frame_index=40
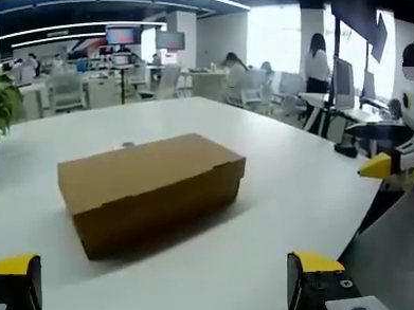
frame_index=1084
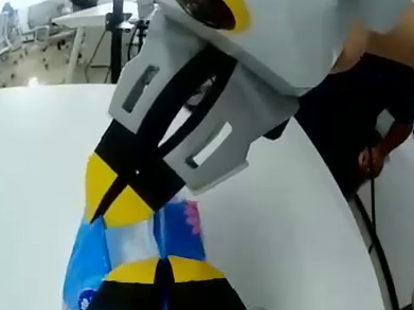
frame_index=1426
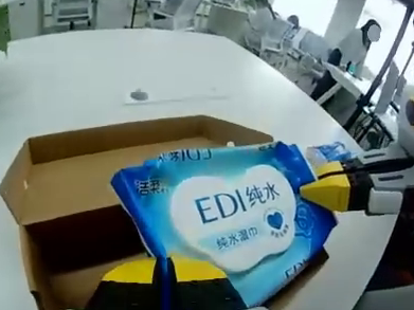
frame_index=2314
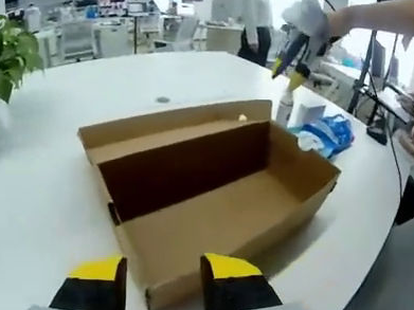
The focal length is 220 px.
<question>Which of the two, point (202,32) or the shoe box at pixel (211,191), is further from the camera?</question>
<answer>Point (202,32).</answer>
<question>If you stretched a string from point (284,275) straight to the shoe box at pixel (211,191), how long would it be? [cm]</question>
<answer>16.6 cm.</answer>
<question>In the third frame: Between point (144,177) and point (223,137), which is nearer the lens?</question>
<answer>Point (144,177).</answer>
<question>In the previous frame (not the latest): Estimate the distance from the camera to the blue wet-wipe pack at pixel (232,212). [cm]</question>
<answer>14.9 cm.</answer>
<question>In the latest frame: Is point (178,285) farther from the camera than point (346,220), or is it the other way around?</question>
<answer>Point (346,220).</answer>
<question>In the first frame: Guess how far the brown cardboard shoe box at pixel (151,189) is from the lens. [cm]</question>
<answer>28.8 cm.</answer>
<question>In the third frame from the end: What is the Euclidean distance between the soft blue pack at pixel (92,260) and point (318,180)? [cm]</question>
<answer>30.1 cm.</answer>
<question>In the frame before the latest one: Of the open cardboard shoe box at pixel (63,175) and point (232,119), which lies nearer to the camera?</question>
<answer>The open cardboard shoe box at pixel (63,175).</answer>
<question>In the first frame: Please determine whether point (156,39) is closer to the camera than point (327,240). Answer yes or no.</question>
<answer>No.</answer>
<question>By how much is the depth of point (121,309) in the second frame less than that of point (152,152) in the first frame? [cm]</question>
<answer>33.5 cm.</answer>
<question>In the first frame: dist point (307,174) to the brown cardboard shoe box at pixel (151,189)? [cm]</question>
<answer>43.5 cm.</answer>
